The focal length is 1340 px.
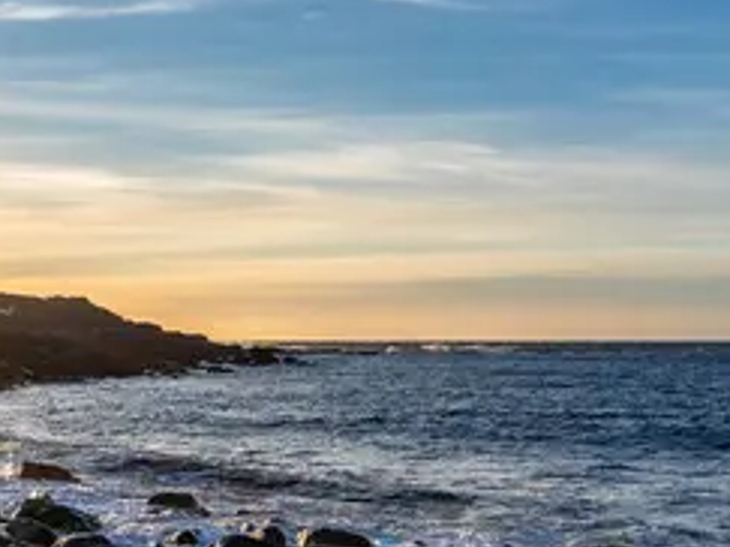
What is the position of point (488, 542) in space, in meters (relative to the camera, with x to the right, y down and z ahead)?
(1.63, 3.64, 18.52)

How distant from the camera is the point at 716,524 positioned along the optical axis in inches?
825

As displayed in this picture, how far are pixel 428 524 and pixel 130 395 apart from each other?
35904 millimetres

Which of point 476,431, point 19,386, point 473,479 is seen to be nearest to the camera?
point 473,479

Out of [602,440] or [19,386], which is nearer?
[602,440]

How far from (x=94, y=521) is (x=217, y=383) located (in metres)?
49.1

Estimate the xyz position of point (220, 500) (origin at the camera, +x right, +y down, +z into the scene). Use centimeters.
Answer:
(-243, 384, 2253)

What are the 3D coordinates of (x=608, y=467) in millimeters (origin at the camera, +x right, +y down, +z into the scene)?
(4874, 3952, 28215)

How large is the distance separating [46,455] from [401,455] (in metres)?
7.82

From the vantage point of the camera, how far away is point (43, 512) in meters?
18.0

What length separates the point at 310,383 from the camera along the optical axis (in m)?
69.5

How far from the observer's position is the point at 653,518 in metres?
21.3

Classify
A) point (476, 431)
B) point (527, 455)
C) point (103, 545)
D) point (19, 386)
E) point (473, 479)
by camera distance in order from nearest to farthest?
1. point (103, 545)
2. point (473, 479)
3. point (527, 455)
4. point (476, 431)
5. point (19, 386)

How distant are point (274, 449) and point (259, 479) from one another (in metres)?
6.09

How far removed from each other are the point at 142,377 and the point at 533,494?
170 feet

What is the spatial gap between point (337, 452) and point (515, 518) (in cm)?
1042

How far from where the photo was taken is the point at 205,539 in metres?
18.1

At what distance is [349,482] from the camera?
82.8ft

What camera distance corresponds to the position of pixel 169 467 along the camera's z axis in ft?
88.7

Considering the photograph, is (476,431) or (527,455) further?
(476,431)

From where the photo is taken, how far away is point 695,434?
1441 inches

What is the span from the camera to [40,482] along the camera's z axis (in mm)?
23758
